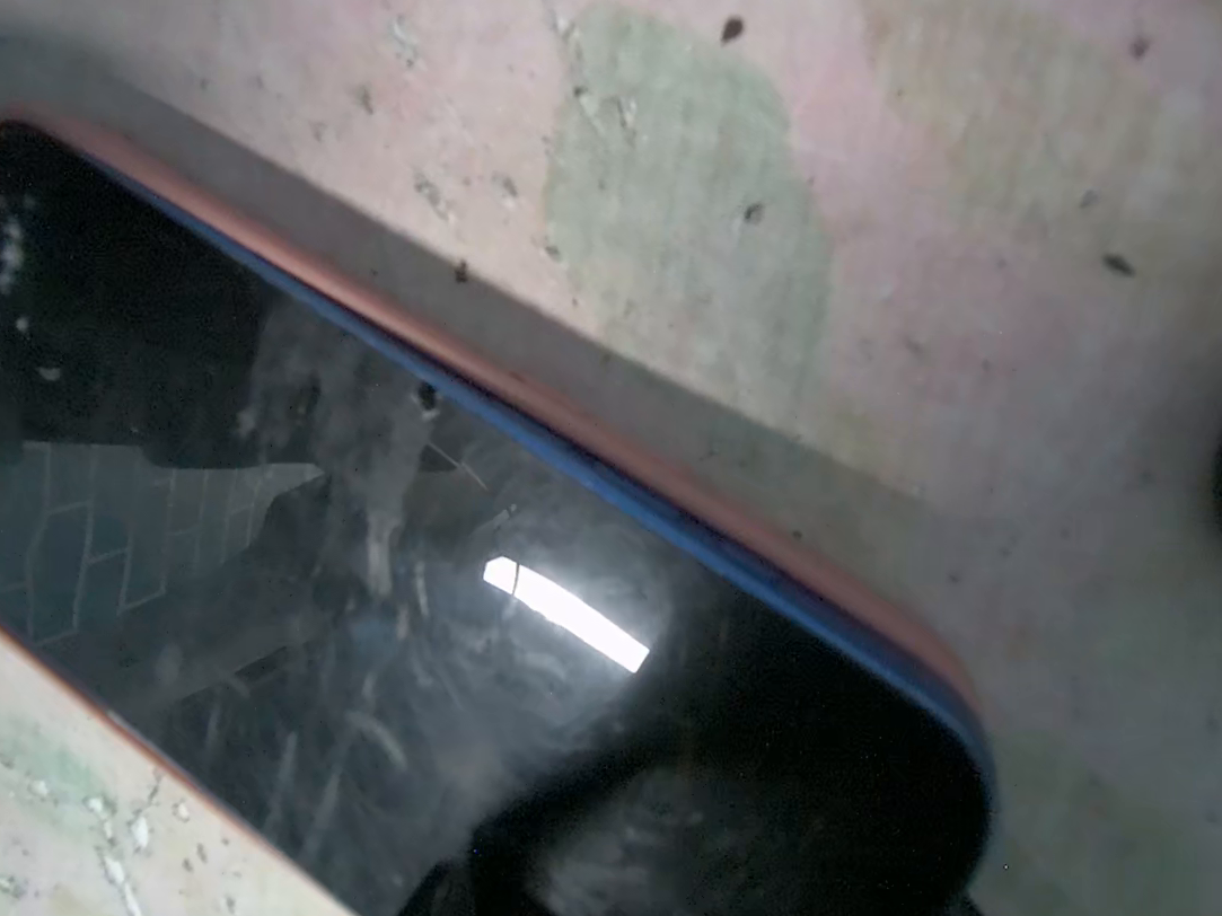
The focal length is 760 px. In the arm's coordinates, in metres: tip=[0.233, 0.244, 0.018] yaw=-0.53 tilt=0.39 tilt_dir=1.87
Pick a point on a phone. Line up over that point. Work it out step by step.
Phone: pixel (380, 587)
Where the gripper would land: (689, 837)
Error right in the image ~ -0.033 m
Error up in the image ~ 0.037 m
Image right, in the arm's axes = (cos(yaw), sin(yaw)) = (cos(-0.53), sin(-0.53)) = (0.863, -0.506)
Image up, in the arm's axes = (-sin(yaw), cos(yaw)) = (0.506, 0.863)
Move = error right * image right + error up * image up = -0.033 * (0.863, -0.506) + 0.037 * (0.506, 0.863) = (-0.010, 0.049) m
Target = tip + move = (0.233, 0.244) + (-0.010, 0.049) = (0.223, 0.293) m
Distance to move = sqrt((-0.010)**2 + 0.049**2) = 0.050 m
Lined up already (within 0.02 m)? 0.050 >= 0.02, so no
